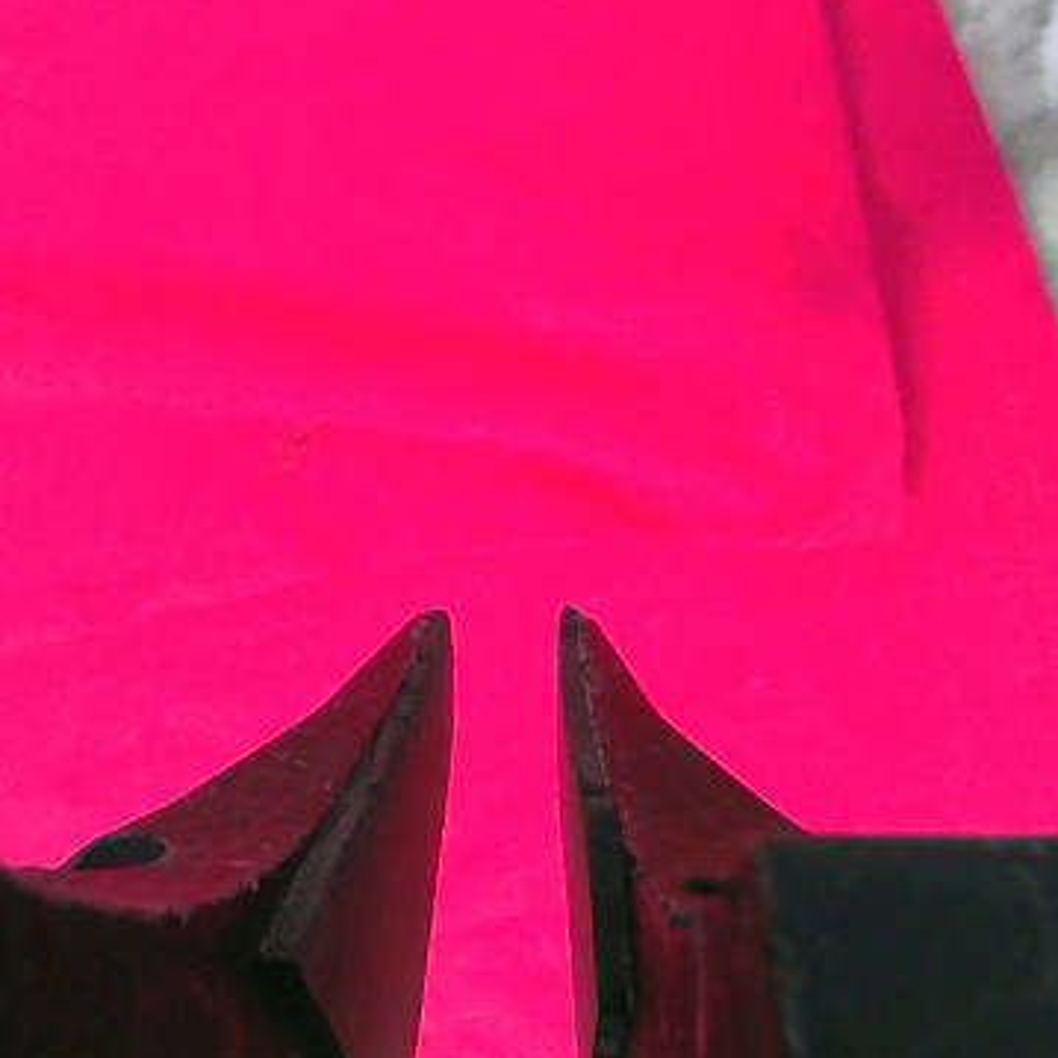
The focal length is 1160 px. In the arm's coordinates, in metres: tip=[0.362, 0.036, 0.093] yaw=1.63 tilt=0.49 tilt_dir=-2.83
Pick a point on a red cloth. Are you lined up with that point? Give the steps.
Red cloth: pixel (470, 207)
Going straight down, the gripper lands at: (573, 432)
Offset right in the picture ≈ -0.019 m
Offset up in the picture ≈ 0.042 m
Picture right, in the arm's axes = (cos(yaw), sin(yaw)) = (cos(1.63), sin(1.63)) = (-0.059, 0.998)
Picture up, in the arm's axes = (-sin(yaw), cos(yaw)) = (-0.998, -0.059)
Move = offset right × picture right + offset up × picture up = -0.019 × (-0.059, 0.998) + 0.042 × (-0.998, -0.059) = (-0.041, -0.021) m
New position = tip + move = (0.362, 0.036) + (-0.041, -0.021) = (0.321, 0.015) m
Length of the move = √((-0.041)² + (-0.021)²) = 0.046 m
Lined up (within 0.02 m)? 0.046 ≥ 0.02, so no
